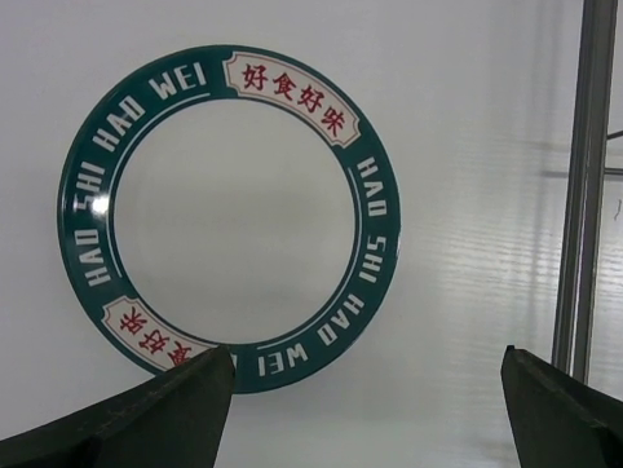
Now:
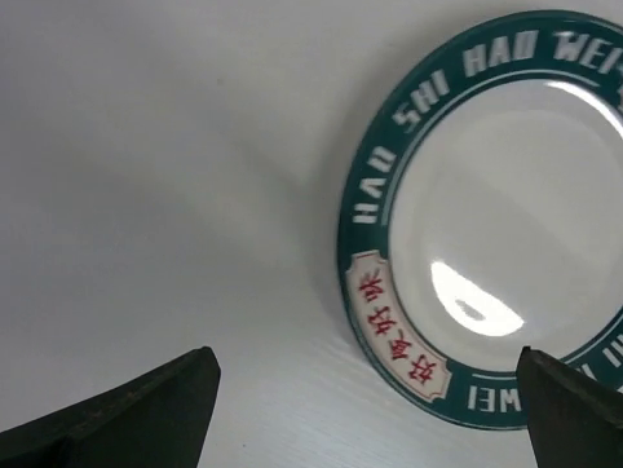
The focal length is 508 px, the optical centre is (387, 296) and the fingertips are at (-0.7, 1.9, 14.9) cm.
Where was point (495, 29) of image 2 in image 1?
[100, 113]
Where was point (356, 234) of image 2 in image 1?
[98, 293]
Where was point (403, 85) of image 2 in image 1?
[64, 186]
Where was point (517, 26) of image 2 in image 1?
[113, 102]
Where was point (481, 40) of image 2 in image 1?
[97, 126]
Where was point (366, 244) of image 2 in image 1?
[112, 296]
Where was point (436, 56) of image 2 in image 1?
[73, 155]
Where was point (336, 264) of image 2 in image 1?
[92, 321]
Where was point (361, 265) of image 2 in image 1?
[115, 311]
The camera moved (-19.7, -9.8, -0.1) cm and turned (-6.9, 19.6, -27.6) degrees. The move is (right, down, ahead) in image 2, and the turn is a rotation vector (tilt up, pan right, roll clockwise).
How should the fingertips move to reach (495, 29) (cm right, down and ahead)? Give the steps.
Same point in image 1: (100, 113)
Lens distortion: small
Corrected for the turn = (100, 113) rotated by (6.9, -19.6, 27.6) degrees = (-27, -232)
Parallax in x = -27 - 495 = -522 px
Pixels from centre = -27 - 387 = -414 px
Depth = (focal length · move right - pixels from centre · move ahead) / parallax = (508 · (-19.7) - (-414) · (-0.1)) / (-522) = (-10007.6 - 41.4) / (-522) = -10049 / (-522) = 19.3 cm
Right of the camera = (x - centre x) · depth / focal length = (495 - 387) · 19.3 / 508 = 4.1 cm
Down from the camera = (y - centre y) · depth / focal length = (29 - 296) · 19.3 / 508 = -10.1 cm
From the fingertips = (right, down, depth) - fingertips = (4.1, -10.1, 19.3) - (-0.7, 1.9, 14.9) = (4.8, -12.0, 4.4) cm
Is that point where the fingertips would close? no
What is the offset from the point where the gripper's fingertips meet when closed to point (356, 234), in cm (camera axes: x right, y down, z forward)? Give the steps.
Same point in image 1: (98, 293)
Lens distortion: small
Corrected for the turn = (98, 293) rotated by (6.9, -19.6, 27.6) degrees = (-139, -11)
Parallax in x = -139 - 356 = -495 px
Pixels from centre = -139 - 387 = -526 px
Depth = (focal length · move right - pixels from centre · move ahead) / parallax = (508 · (-19.7) - (-526) · (-0.1)) / (-495) = (-10007.6 - 52.6) / (-495) = -10060.2 / (-495) = 20.3 cm
Right of the camera = (x - centre x) · depth / focal length = (356 - 387) · 20.3 / 508 = -1.2 cm
Down from the camera = (y - centre y) · depth / focal length = (234 - 296) · 20.3 / 508 = -2.5 cm
From the fingertips = (right, down, depth) - fingertips = (-1.2, -2.5, 20.3) - (-0.7, 1.9, 14.9) = (-0.5, -4.4, 5.4) cm
Is that point where the fingertips would close? no
